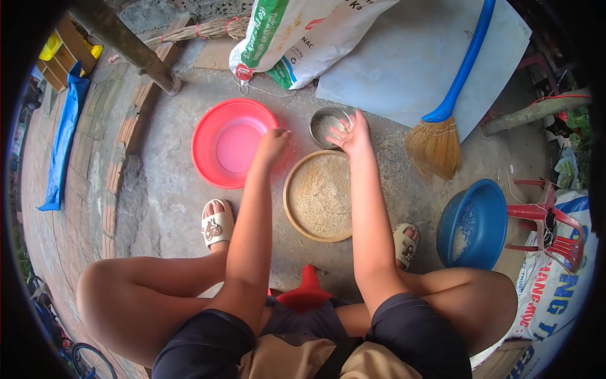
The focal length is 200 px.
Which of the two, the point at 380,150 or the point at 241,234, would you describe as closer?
the point at 241,234

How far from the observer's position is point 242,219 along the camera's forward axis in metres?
0.33

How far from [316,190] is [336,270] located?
26.6cm

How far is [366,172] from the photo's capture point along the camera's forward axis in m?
0.35

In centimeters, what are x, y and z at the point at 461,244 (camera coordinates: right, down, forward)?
(65.4, 23.7, 60.4)

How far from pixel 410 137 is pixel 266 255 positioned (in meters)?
0.57

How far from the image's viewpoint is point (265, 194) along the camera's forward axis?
352 mm

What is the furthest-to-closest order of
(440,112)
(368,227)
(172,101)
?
(172,101), (440,112), (368,227)

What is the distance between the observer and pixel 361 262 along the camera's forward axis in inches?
12.93

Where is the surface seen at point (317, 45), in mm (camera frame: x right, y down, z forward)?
(27, -386, 423)

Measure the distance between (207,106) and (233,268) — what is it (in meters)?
0.55

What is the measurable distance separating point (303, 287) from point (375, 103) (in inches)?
23.65

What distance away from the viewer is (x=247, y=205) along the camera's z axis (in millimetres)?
335

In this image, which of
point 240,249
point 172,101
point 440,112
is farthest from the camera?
point 172,101

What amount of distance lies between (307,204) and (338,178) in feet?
0.40

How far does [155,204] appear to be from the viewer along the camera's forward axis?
0.54 m

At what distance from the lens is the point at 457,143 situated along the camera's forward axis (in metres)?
0.51

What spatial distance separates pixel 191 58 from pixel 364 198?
83.4 centimetres

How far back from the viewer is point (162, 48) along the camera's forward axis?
0.48 metres

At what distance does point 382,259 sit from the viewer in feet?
1.00

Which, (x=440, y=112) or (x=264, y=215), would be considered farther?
(x=440, y=112)

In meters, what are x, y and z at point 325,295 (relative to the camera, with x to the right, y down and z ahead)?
(0.046, 0.273, 0.440)
